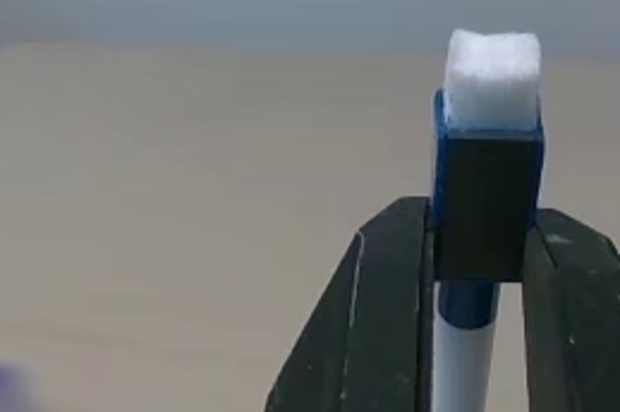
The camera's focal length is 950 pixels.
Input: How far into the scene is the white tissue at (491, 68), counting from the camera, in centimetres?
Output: The camera is 11.4 centimetres from the white tissue at (491, 68).
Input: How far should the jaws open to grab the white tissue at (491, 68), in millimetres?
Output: It measures about 11 millimetres.
